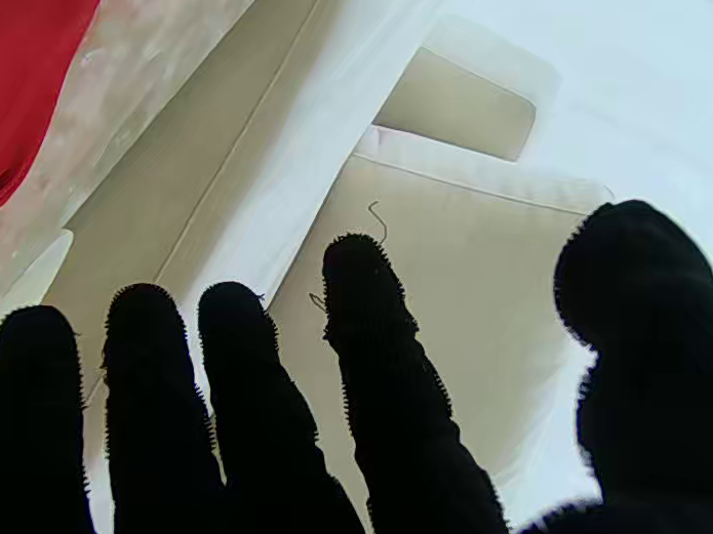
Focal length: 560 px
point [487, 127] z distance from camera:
0.502 m.
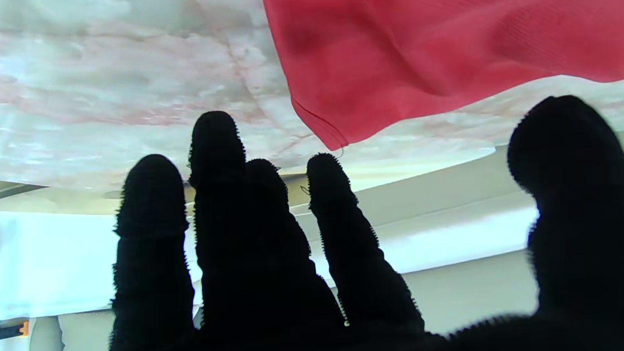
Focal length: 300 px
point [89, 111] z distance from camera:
0.218 m.
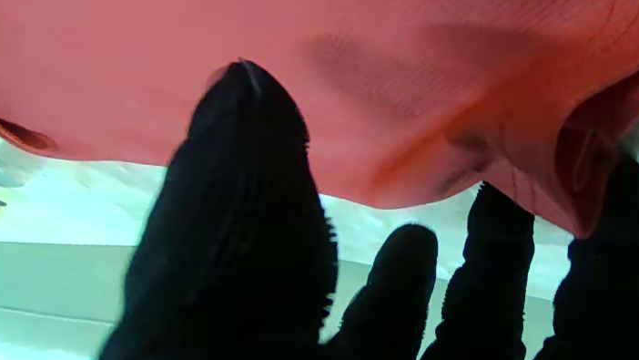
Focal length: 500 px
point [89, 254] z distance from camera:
0.467 m.
